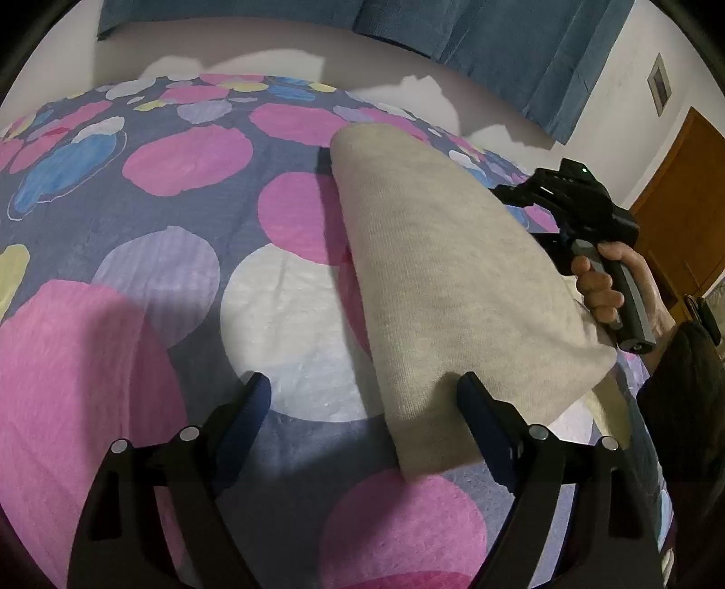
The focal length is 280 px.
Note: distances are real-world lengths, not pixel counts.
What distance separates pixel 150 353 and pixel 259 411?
0.188ft

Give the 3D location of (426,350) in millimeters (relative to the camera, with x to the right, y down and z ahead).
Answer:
(26, 20, 117)

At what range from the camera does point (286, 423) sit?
100 mm

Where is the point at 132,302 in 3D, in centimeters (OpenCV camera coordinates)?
(-11.3, 0.0, 10.1)

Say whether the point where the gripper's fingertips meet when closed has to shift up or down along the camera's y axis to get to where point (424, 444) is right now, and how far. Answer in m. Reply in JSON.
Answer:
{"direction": "down", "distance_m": 0.022}

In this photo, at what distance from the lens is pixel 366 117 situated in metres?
0.39

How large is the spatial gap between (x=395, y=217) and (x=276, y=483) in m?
0.14

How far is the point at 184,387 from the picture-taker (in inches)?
3.65

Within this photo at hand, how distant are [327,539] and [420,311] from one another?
0.10m

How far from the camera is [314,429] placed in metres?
0.10

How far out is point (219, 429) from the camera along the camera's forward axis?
6.9 cm

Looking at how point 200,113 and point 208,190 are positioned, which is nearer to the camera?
point 208,190

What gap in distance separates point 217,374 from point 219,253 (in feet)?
0.23

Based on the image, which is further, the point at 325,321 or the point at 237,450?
the point at 325,321

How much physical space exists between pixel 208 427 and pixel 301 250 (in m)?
0.12

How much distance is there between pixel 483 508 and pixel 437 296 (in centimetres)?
10.4

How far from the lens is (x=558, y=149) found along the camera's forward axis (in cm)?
76.8

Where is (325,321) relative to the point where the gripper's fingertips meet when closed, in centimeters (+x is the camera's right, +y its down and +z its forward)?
(-2.0, -2.5, 0.8)

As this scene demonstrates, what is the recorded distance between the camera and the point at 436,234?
14.8 cm

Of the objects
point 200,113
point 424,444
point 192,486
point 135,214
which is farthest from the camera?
point 200,113

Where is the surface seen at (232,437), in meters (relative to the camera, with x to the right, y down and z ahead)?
(-0.040, 0.041, 0.071)

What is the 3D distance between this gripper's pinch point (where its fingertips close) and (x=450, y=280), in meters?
0.06

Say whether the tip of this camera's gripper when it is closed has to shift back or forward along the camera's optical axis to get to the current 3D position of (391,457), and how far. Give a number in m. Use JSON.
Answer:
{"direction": "back", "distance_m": 0.026}

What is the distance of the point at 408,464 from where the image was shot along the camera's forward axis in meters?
0.10

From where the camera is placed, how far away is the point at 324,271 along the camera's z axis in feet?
0.52

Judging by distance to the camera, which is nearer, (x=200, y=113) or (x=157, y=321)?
(x=157, y=321)

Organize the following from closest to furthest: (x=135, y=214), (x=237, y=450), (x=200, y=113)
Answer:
(x=237, y=450), (x=135, y=214), (x=200, y=113)
